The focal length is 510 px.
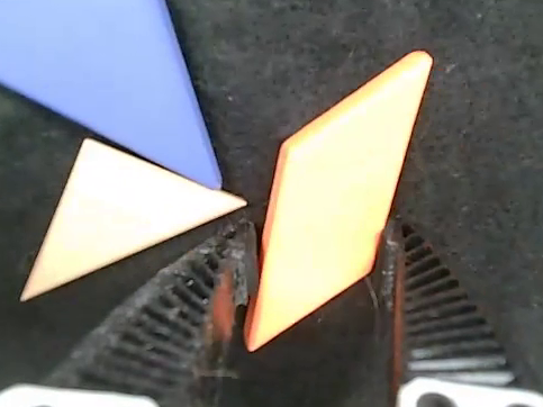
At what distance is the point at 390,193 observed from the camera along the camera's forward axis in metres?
0.12

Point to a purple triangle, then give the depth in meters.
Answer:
(93, 43), 0.097 meters

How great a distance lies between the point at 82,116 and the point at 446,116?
81 millimetres

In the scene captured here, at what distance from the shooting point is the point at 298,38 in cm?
10.8

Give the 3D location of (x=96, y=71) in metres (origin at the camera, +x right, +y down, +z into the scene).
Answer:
(-0.034, -0.026, 0.099)

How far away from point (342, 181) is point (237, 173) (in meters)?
0.02

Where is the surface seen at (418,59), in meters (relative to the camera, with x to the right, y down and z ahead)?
(0.032, -0.032, 0.110)

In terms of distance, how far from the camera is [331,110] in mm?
113

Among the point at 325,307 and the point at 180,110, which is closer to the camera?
the point at 180,110

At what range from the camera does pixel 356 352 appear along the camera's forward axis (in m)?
0.14

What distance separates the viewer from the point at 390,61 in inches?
4.43

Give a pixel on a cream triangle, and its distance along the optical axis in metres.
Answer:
(120,213), 0.114 metres

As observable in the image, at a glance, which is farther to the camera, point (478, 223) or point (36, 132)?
point (478, 223)

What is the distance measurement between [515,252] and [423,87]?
54 millimetres

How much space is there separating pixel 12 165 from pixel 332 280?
75 mm

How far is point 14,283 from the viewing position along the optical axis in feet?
0.39

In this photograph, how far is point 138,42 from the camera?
9.8 centimetres

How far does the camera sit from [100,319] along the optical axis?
12.5 centimetres
